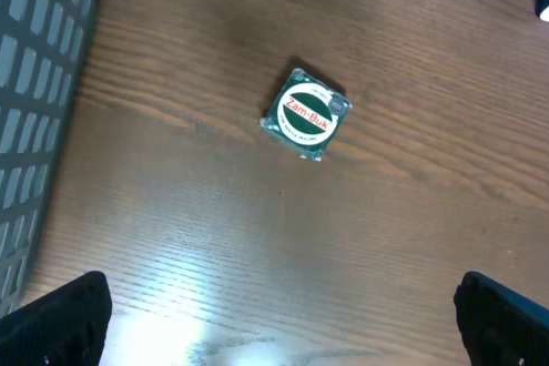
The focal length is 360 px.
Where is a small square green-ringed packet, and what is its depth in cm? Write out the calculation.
Position in the image: (303, 120)
Opposite edges: (288, 143), (326, 85)
Size in pixels = √((326 − 288)² + (143 − 85)²) = 69 px
Physical size ≈ 6.2 cm
Depth = focal length × physical size / size in pixels = 360 × 6.2 / 69 = 32.3 cm
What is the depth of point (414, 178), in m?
0.367
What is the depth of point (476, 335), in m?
0.083
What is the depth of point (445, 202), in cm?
37.2
